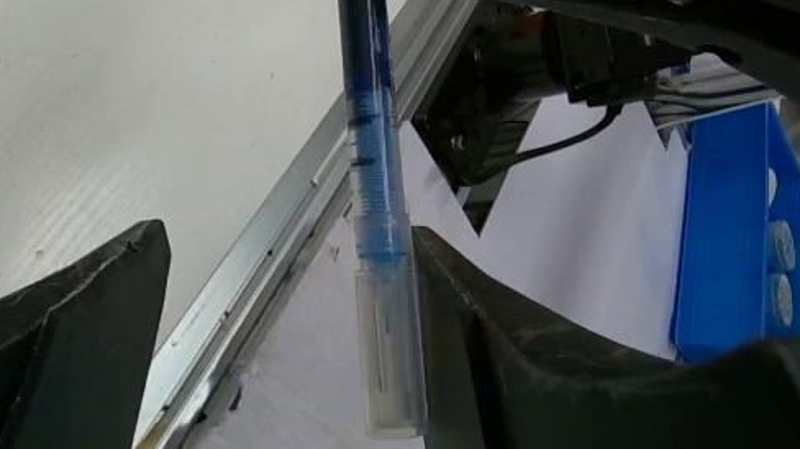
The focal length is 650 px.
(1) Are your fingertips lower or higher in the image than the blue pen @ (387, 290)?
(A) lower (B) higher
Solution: (B) higher
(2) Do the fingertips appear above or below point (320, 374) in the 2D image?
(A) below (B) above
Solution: (B) above
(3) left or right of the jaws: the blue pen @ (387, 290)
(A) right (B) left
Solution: (A) right
